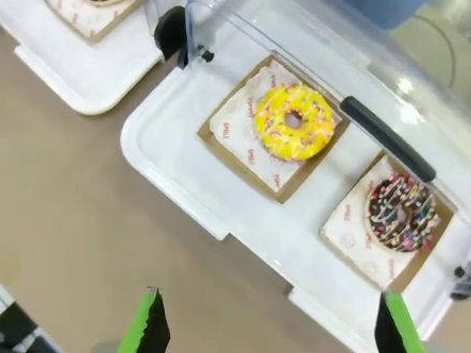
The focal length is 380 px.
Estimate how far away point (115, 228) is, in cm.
44.4
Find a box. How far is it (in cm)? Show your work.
Pixel: (218, 148)
Edges: (232, 91), (318, 163)
Size in the image = √((318 - 232)² + (163 - 91)²) = 112 px
Physical size ≈ 13.3 cm
Distance from the camera = focal length × physical size / size in the image = 380 × 13.3 / 112 = 45.1 cm
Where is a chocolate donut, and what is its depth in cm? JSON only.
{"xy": [402, 217], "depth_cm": 43.5}
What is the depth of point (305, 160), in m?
0.46
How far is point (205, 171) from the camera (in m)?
0.45
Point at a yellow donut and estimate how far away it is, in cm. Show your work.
Pixel: (300, 143)
Edges: (255, 122), (333, 122)
Size in the image = 333 - 255 = 78 px
Physical size ≈ 9.1 cm
Distance from the camera = focal length × physical size / size in the image = 380 × 9.1 / 78 = 44.3 cm
